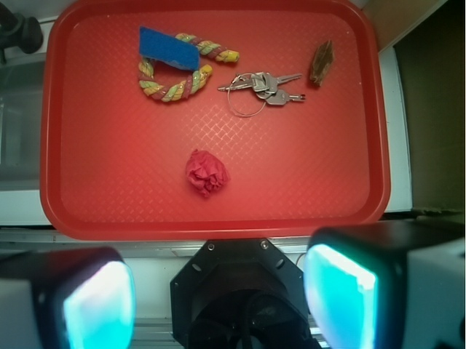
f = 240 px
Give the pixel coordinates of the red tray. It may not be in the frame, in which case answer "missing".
(66, 211)
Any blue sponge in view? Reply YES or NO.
YES
